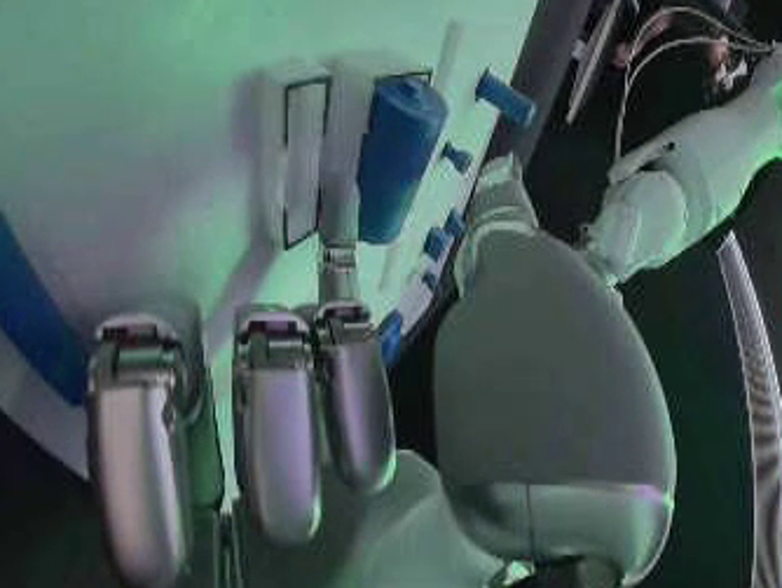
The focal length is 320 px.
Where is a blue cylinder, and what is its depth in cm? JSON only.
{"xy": [406, 115], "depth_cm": 10.9}
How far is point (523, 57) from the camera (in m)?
0.279
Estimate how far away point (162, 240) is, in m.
0.085
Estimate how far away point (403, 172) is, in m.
0.126
